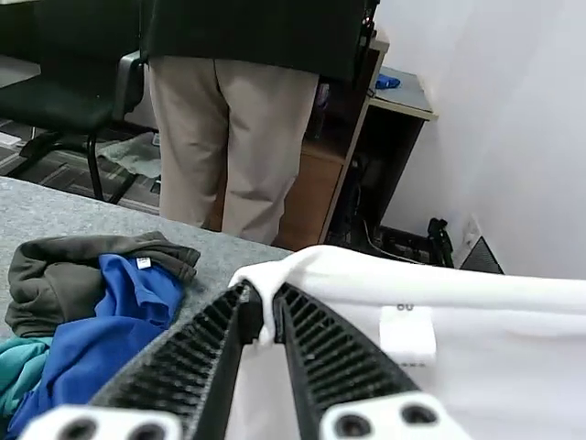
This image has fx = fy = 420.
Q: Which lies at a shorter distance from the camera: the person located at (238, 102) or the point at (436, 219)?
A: The person located at (238, 102)
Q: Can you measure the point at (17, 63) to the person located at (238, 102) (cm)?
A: 138.2 centimetres
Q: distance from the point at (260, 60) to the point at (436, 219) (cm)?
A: 99.6 centimetres
